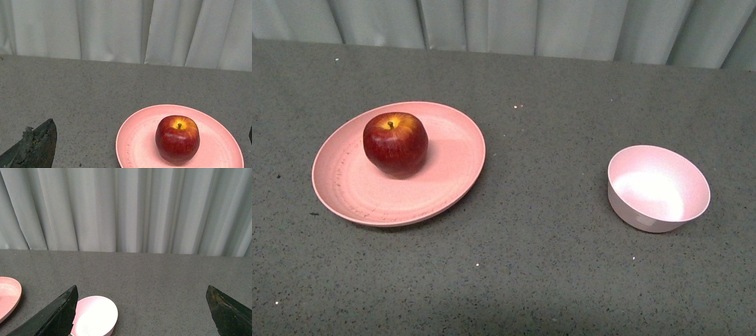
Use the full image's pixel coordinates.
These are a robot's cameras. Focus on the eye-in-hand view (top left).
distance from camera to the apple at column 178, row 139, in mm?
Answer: 378
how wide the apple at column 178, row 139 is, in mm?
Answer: 74
